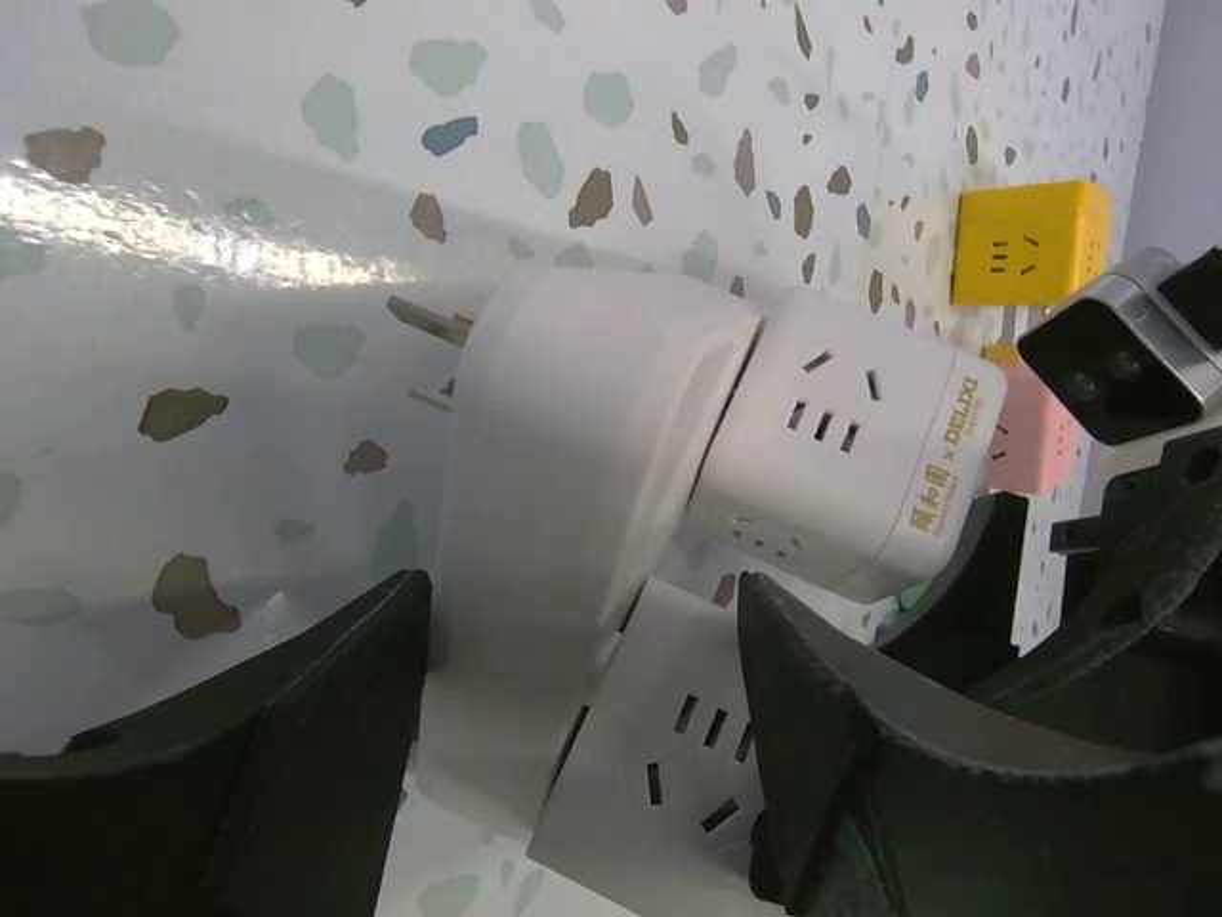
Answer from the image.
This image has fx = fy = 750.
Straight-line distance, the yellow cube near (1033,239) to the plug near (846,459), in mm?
279 mm
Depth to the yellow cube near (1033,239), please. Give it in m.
0.363 m
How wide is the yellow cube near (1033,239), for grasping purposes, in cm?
7.2 cm
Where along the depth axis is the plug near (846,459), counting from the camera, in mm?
158 mm
